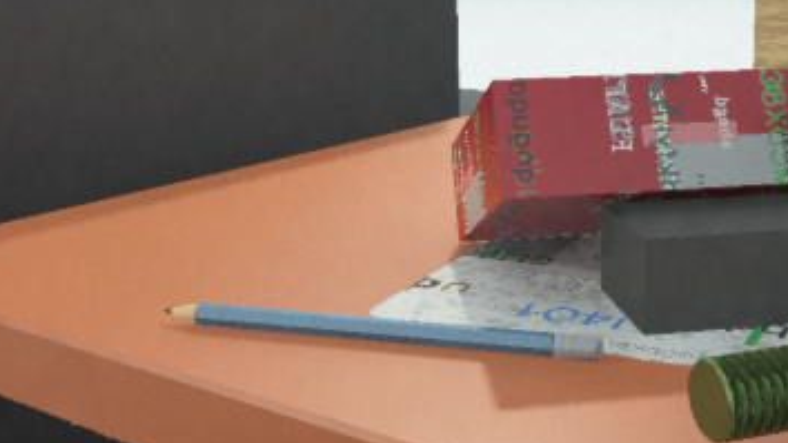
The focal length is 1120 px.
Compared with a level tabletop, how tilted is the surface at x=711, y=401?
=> 90°.
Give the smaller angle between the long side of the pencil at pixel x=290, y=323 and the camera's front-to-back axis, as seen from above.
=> 69°.
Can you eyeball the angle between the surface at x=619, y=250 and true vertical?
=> 0°.
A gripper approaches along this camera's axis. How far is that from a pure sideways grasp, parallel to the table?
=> 14°.
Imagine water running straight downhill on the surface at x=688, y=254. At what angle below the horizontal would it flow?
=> 90°.
